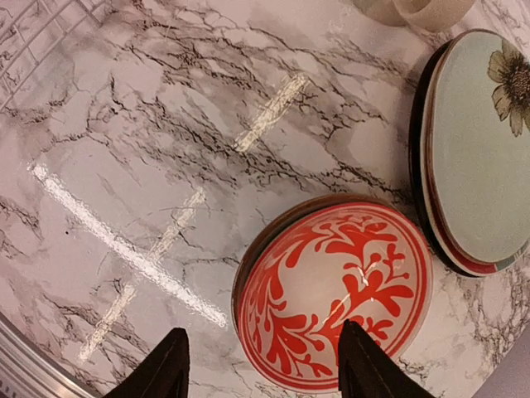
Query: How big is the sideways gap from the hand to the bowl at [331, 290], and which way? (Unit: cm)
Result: 4.9 cm right
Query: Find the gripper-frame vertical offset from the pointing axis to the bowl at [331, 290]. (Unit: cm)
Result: 4.9 cm down
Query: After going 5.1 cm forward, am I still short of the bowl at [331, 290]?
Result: yes
